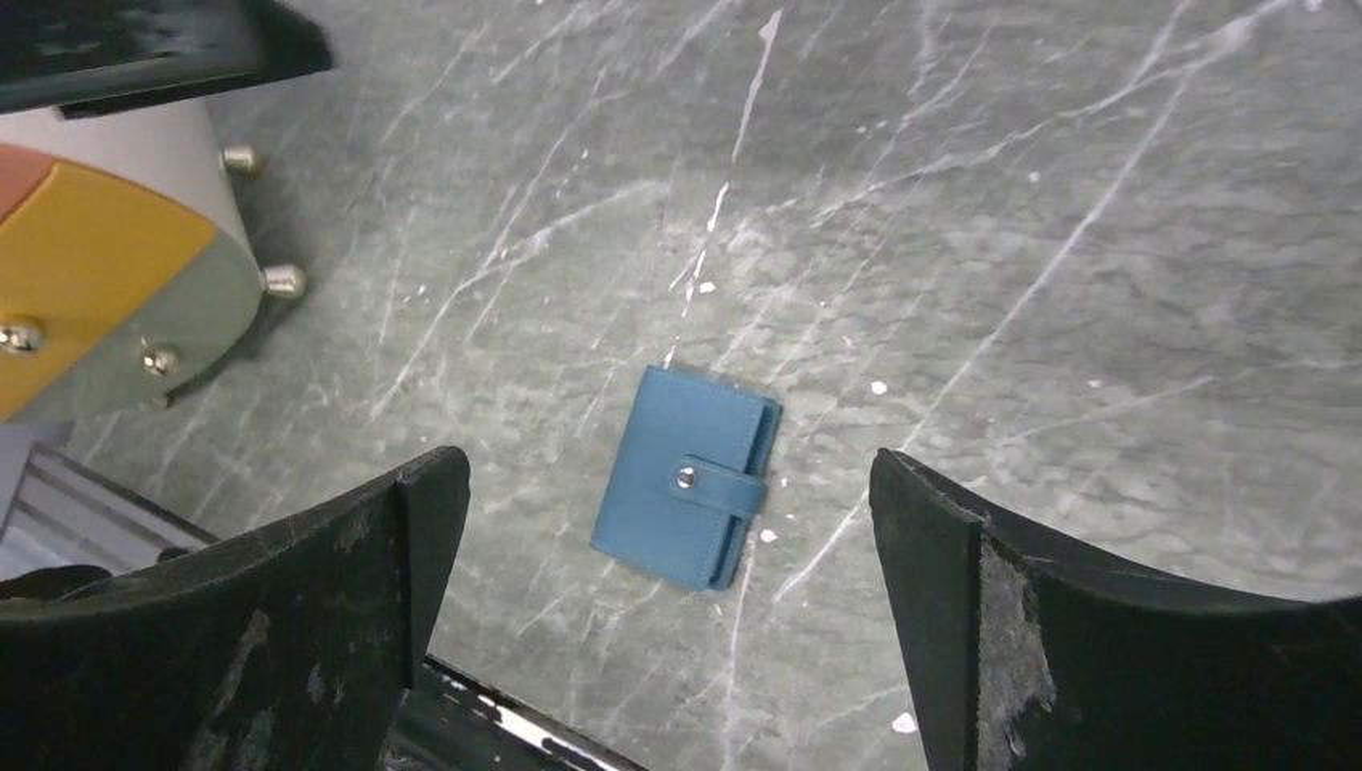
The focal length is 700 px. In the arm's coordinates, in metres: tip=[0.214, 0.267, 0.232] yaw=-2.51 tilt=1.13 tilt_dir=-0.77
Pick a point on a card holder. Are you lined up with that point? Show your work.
Card holder: at (688, 489)
Where the gripper would land if lowered vertically: (838, 513)
Offset right in the image ≈ -0.072 m
Offset up in the image ≈ 0.013 m
Image right, in the arm's axes = (cos(yaw), sin(yaw)) = (cos(-2.51), sin(-2.51)) = (-0.807, -0.590)
Image up, in the arm's axes = (-sin(yaw), cos(yaw)) = (0.590, -0.807)
Move = offset right × image right + offset up × image up = -0.072 × (-0.807, -0.590) + 0.013 × (0.590, -0.807) = (0.066, 0.032) m
Goal = tip + move = (0.214, 0.267) + (0.066, 0.032) = (0.280, 0.299) m
Distance to move = √(0.066² + 0.032²) = 0.073 m
Lined up (within 0.02 m)? 0.073 ≥ 0.02, so no
